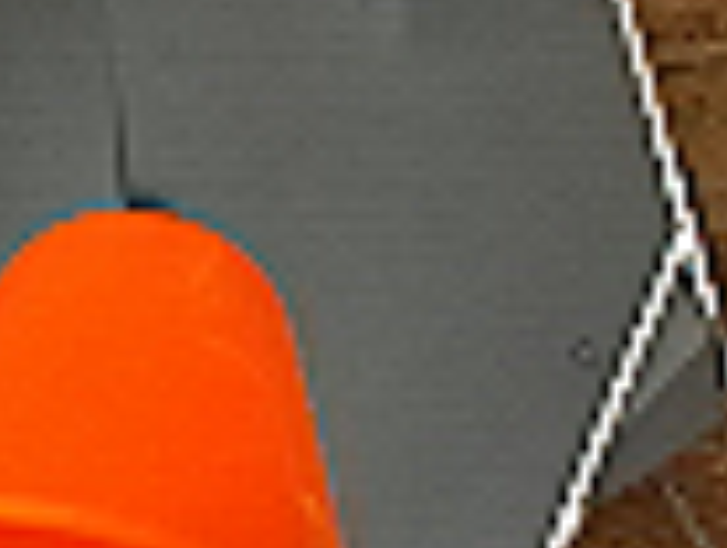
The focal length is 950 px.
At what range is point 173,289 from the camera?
0.15 metres

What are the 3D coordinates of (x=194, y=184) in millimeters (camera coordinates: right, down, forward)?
(-77, -41, 434)

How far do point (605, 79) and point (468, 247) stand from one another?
0.287ft

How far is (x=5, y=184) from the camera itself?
1.617 feet

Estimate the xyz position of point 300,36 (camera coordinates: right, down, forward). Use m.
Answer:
(-0.029, -0.109, 0.436)

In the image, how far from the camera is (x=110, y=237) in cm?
17.5

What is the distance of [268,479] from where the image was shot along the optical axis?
0.11m

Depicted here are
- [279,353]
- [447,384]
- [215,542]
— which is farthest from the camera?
[447,384]

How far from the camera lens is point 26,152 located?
495 mm

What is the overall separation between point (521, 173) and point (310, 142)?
0.09 meters

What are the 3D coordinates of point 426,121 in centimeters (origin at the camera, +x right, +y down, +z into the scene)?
(2.6, -6.6, 42.0)

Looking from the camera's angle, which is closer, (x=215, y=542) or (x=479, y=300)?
(x=215, y=542)

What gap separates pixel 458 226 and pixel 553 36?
89 mm

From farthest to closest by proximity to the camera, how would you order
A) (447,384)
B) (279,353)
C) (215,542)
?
(447,384) > (279,353) > (215,542)

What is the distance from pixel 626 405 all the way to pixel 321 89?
0.590 ft

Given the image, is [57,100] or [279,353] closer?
[279,353]

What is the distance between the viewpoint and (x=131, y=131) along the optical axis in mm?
444

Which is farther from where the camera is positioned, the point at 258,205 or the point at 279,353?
the point at 258,205

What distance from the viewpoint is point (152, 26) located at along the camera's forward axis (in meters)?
0.45

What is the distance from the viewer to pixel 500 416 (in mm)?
393

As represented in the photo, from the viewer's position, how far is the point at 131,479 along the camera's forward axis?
0.317 ft

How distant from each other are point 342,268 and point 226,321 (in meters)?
0.27

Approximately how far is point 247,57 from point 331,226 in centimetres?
9.1
